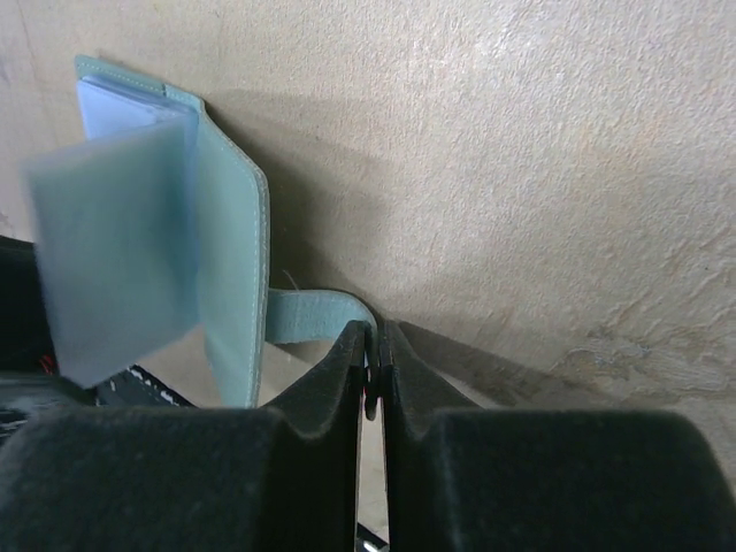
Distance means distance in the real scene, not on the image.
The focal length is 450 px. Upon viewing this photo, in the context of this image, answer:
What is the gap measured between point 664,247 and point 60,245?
156 mm

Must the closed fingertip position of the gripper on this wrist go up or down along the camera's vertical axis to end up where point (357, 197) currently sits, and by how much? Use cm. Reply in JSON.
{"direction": "up", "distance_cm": 4.2}

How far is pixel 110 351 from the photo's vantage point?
158 millimetres

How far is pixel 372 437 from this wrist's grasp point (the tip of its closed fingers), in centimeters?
5.4

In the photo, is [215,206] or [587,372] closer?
[587,372]

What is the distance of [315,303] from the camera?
157mm

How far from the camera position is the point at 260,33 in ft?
0.457

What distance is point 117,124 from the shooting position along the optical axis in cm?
18.1

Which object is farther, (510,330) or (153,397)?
(153,397)

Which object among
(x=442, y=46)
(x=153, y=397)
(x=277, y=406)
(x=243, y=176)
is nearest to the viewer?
(x=277, y=406)

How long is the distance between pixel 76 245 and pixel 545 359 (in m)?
0.139

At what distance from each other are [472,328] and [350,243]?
48 millimetres

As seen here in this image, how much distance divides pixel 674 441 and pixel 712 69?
80 mm

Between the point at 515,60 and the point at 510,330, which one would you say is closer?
the point at 515,60

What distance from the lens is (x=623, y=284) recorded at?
0.103 metres

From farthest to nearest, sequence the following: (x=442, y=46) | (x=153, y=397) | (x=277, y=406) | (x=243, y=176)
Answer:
(x=153, y=397)
(x=243, y=176)
(x=442, y=46)
(x=277, y=406)

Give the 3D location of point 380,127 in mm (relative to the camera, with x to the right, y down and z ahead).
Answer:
(1, -43, 126)

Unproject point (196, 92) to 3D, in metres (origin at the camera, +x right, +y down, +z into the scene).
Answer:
(-0.067, -0.071, 0.168)

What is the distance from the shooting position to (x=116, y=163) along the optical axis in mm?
135

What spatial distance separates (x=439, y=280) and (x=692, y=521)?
0.344ft

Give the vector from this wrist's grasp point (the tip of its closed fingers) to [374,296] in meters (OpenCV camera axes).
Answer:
(0.001, -0.011, 0.001)

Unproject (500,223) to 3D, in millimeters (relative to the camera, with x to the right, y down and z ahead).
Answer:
(32, -15, 115)

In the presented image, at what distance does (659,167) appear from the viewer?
0.091 metres

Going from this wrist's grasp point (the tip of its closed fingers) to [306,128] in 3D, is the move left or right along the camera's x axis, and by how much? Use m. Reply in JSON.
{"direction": "left", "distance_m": 0.021}

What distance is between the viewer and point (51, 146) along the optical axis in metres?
0.263

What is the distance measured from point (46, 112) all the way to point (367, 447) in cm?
25.2

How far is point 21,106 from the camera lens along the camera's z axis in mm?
267
